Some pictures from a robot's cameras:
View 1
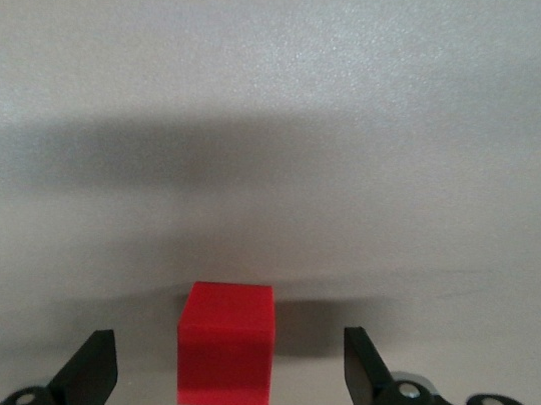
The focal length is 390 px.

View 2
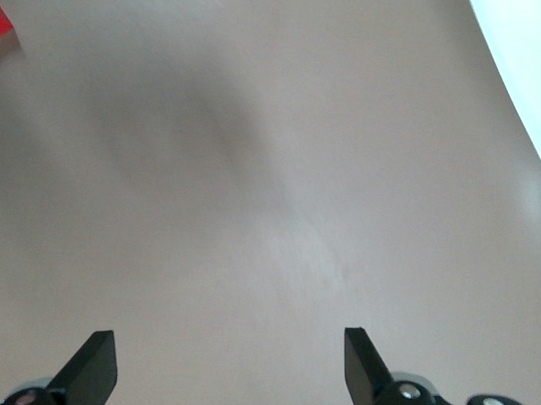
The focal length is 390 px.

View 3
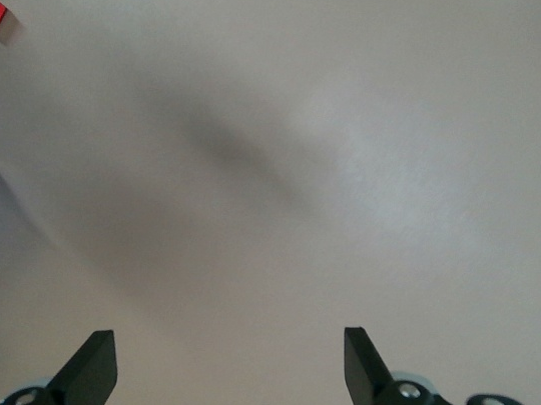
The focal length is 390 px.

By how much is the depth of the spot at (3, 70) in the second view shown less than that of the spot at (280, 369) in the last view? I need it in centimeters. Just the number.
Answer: 14.5
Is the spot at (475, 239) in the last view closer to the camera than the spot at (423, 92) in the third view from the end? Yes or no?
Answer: No
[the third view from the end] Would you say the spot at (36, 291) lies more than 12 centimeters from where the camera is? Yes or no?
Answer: Yes
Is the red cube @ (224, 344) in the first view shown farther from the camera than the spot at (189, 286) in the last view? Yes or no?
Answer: No
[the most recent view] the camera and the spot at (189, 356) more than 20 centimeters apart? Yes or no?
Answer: Yes
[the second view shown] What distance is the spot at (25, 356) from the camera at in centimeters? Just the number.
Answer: 36.2
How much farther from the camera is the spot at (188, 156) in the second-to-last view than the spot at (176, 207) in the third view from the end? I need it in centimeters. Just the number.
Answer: 19.5
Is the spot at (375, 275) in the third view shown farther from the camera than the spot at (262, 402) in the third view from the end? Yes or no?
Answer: Yes
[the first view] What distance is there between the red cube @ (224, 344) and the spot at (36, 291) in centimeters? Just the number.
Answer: 9.0
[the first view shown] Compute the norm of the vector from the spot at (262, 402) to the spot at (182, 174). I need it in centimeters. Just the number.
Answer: 9.0
